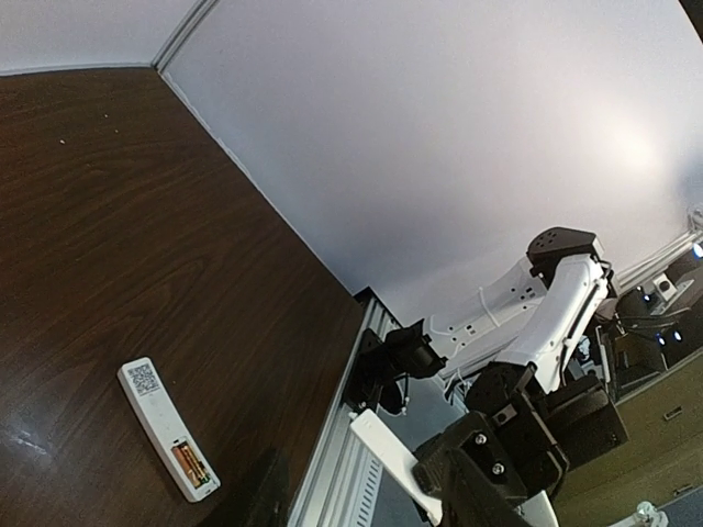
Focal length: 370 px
Query: Roughly how far is the batteries located at <190, 463> from the spot at pixel <319, 30> in the actual scene in inches? A rough figure will do. Tell me briefly.
Result: Estimated: 28 inches.
Query: Roughly how far is the remote located at <166, 428> from the spot at pixel <622, 177> in the actual scene in inches? A rough figure will do. Tell me briefly.
Result: Estimated: 33 inches.
Query: Roughly how far is the spot at pixel <676, 289> from the spot at pixel <58, 394> in the actual scene in inches? A rough figure will do. Tell me briefly.
Result: Estimated: 40 inches.
